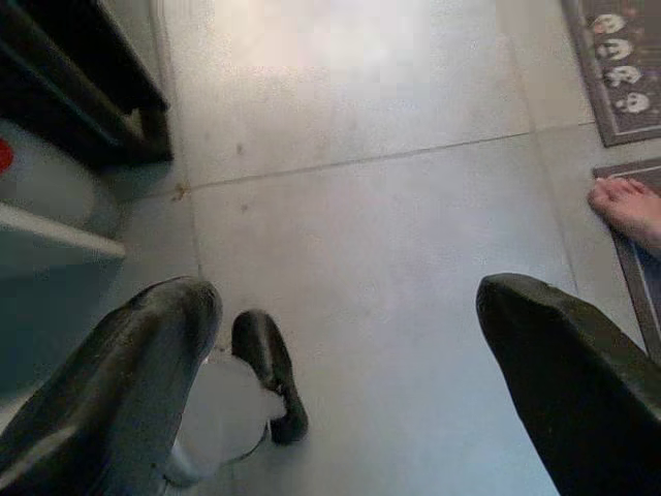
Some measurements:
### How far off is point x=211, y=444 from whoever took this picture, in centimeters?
26.2 cm.

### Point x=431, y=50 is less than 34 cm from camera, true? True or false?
False.

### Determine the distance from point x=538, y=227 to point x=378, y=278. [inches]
10.6 in.

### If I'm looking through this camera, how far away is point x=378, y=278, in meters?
0.635 m.

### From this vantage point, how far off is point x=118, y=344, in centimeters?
6.6 cm.

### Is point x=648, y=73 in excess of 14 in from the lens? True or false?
True.

